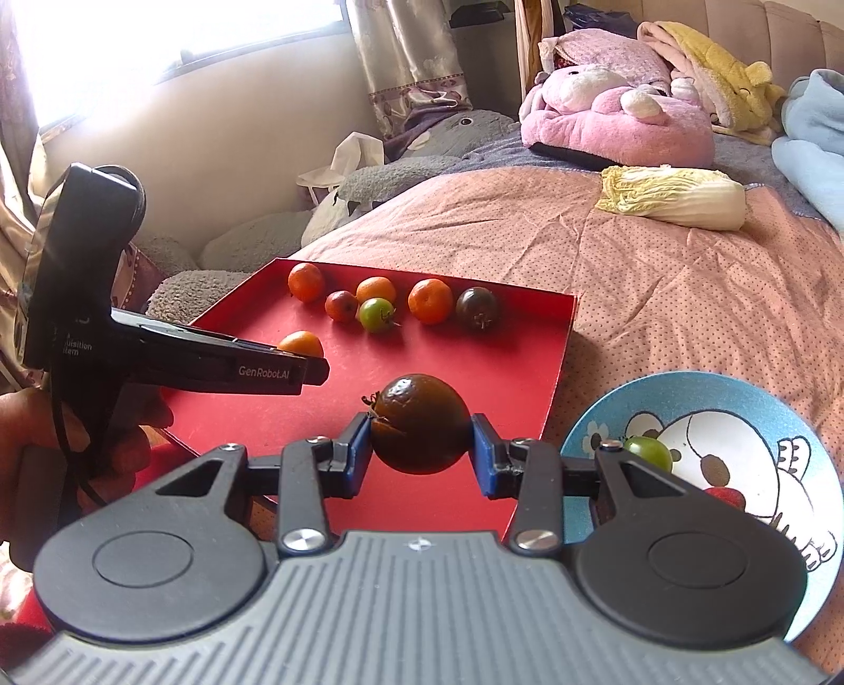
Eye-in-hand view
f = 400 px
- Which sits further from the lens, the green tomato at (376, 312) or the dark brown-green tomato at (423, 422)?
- The green tomato.
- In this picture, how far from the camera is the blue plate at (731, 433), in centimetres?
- 20.4 cm.
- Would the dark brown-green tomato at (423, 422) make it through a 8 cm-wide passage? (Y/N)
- Y.
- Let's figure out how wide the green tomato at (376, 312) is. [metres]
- 0.031 m.
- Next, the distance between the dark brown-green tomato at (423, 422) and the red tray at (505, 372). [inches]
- 7.0 in.
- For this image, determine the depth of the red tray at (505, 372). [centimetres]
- 29.1 cm.
